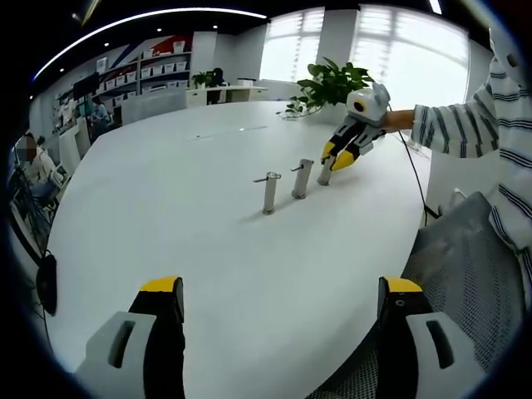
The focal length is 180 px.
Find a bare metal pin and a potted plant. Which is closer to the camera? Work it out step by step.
Bare metal pin: pixel (324, 178), depth ≈ 33.5 cm
Potted plant: pixel (333, 82), depth ≈ 63.4 cm
Depths: 33.5 < 63.4
Closer to the camera: bare metal pin
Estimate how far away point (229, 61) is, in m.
3.834
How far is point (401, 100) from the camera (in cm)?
157.0
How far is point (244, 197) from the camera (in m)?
0.284
